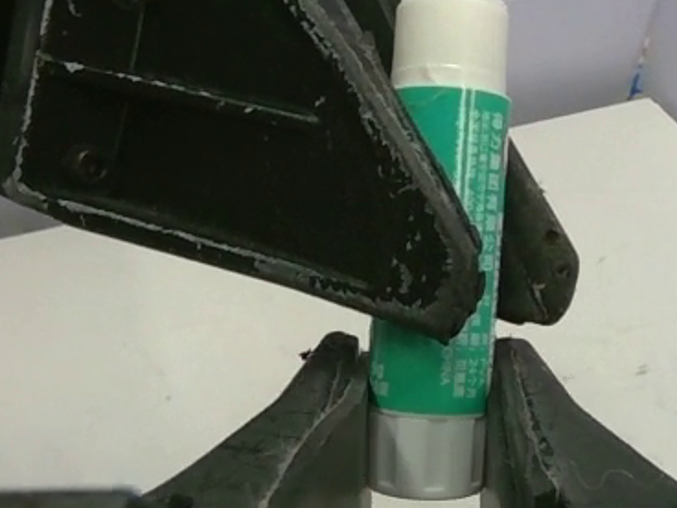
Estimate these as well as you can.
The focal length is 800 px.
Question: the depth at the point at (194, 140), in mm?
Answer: 132 mm

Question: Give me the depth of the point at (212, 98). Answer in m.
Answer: 0.125 m

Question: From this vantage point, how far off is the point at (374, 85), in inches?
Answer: 4.4 in

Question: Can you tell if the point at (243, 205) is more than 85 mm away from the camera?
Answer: yes

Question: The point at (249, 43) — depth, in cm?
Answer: 12.5 cm

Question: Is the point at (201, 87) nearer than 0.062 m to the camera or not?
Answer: no

